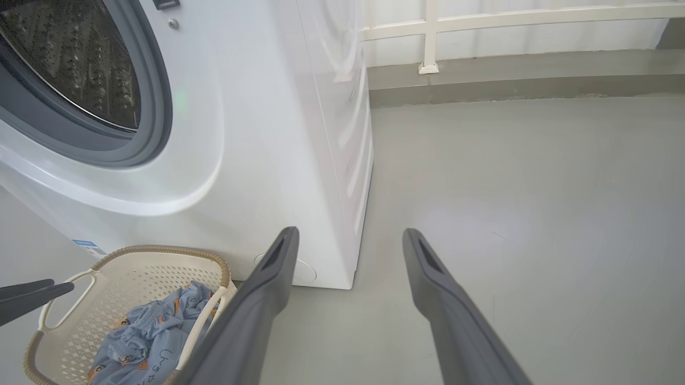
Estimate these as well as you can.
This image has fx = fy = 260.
which is deeper the point at column 503, row 70 or the point at column 228, row 114
the point at column 503, row 70

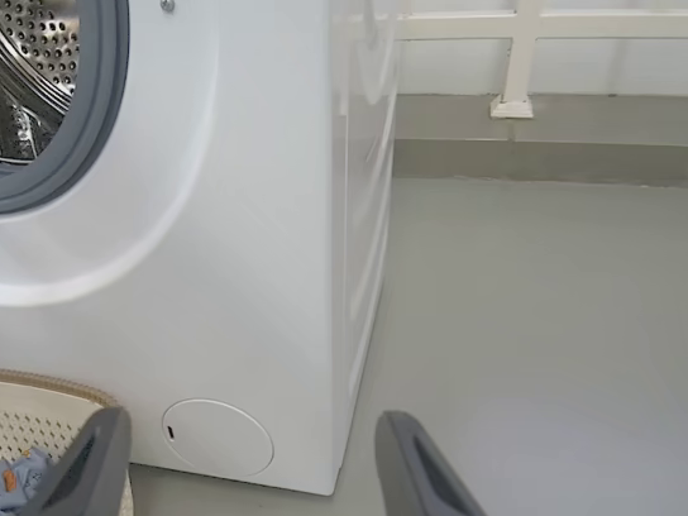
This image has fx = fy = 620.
which is deeper the point at column 324, row 457 or the point at column 686, row 15
the point at column 686, row 15

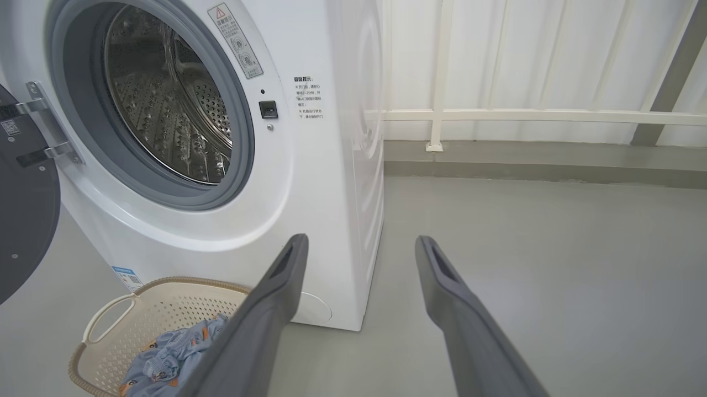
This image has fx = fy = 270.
which is deeper the cream basket at column 138, row 314 or the white railed wall at column 525, row 115
the white railed wall

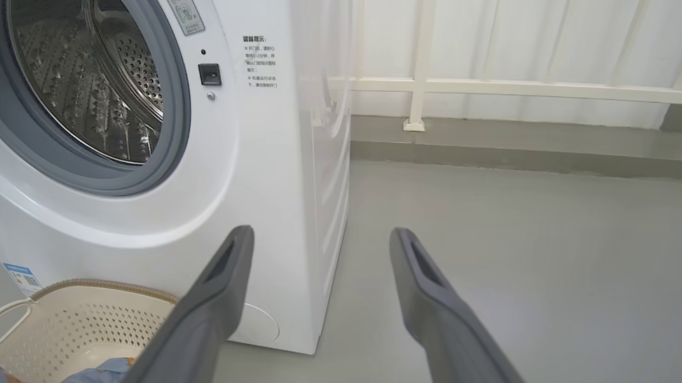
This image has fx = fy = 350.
which is deeper the cream rail at column 564, row 92 or the point at column 503, row 367
the cream rail at column 564, row 92

